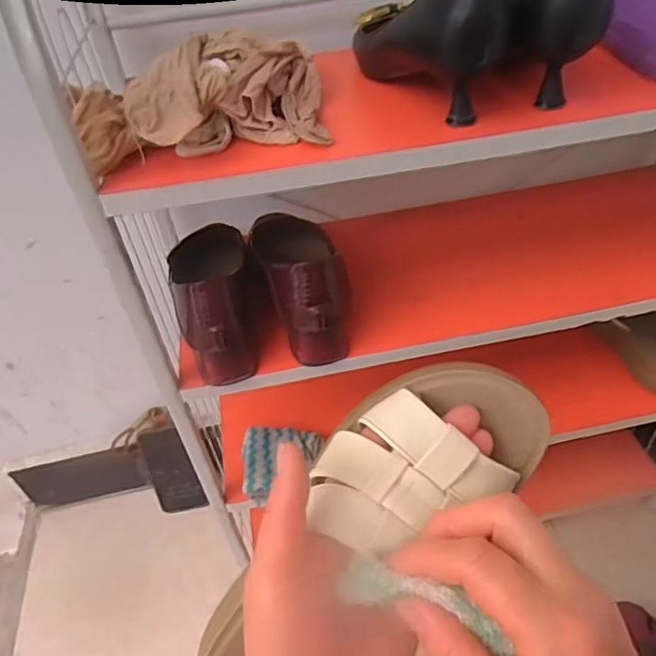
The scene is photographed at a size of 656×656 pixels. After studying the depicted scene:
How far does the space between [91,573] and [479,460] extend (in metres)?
0.796

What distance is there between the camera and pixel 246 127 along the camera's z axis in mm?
399

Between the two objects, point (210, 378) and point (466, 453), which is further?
point (210, 378)

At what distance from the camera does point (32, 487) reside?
0.915m

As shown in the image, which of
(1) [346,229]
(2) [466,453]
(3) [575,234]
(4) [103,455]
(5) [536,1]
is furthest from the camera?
(4) [103,455]

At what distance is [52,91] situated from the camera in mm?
321

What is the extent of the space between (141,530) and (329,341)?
23.81 inches

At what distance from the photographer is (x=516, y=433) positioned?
0.302 m

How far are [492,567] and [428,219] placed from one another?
1.749 ft

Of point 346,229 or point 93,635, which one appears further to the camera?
point 93,635

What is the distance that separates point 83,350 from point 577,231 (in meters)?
0.654

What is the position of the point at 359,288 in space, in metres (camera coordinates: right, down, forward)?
(0.033, -0.041, 0.579)

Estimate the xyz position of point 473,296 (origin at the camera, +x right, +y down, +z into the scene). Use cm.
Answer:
(14.6, -3.2, 56.3)

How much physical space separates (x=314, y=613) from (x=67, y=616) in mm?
761

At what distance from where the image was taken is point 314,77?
438 mm

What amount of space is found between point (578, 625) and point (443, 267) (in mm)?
438

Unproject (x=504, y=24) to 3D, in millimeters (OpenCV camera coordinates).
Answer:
(109, -189, 348)

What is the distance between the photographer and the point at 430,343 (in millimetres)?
532

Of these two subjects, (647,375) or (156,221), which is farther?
(647,375)

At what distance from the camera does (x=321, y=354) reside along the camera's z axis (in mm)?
495

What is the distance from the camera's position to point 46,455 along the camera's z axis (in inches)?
34.45

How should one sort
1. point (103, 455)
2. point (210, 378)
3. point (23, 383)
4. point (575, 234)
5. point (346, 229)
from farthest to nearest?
point (103, 455), point (23, 383), point (346, 229), point (575, 234), point (210, 378)

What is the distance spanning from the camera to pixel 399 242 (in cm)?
65.5
